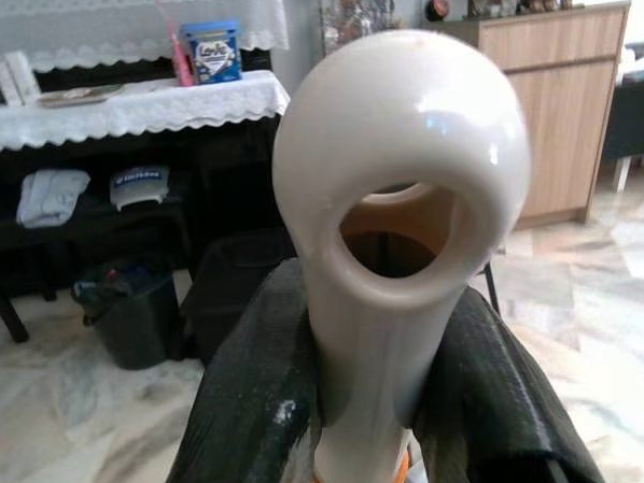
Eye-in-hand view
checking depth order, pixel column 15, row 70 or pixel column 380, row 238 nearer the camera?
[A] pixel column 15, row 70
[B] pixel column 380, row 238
[B]
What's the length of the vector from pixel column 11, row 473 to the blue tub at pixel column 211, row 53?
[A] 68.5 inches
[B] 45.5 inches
[B]
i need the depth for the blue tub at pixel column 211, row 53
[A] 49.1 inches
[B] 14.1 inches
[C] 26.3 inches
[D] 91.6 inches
[A]
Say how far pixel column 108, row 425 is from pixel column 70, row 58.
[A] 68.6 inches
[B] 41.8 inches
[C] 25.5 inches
[B]
